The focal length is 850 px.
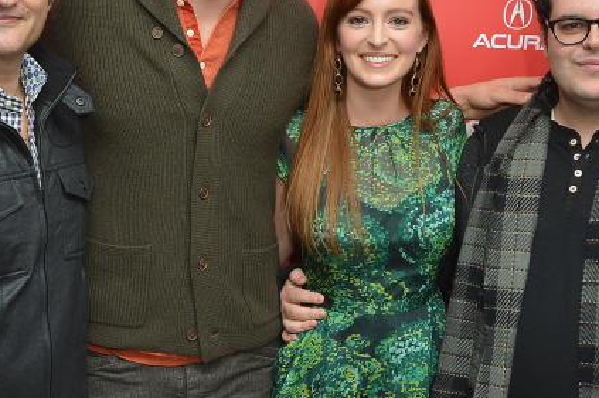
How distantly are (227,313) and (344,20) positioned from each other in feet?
2.26

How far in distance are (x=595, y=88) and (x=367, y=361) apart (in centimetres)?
69

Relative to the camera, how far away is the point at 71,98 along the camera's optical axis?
1584mm

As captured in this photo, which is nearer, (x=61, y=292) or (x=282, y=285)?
(x=61, y=292)

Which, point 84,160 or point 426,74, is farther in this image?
point 426,74

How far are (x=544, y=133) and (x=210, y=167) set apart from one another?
0.66 metres

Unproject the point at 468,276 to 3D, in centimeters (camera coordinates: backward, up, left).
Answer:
(-180, -16, -33)

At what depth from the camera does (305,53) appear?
1957 millimetres

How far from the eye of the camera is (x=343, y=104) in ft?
6.35

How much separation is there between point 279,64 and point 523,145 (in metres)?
0.53

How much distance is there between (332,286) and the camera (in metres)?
1.90

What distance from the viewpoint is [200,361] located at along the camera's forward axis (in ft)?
5.98

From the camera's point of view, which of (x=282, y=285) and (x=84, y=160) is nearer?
(x=84, y=160)

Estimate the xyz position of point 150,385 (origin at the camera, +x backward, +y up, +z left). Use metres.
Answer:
(-1.79, -0.40, 0.32)

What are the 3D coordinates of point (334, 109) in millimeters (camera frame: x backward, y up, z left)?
(-1909, 195, -73)

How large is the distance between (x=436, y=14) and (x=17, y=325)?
1419 millimetres

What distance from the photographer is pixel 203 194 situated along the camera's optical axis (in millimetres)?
1761

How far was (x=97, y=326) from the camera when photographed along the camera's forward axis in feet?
5.73

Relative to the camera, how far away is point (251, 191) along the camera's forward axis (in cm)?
185

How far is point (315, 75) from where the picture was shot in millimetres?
1936

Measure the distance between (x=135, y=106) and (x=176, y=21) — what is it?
7.8 inches
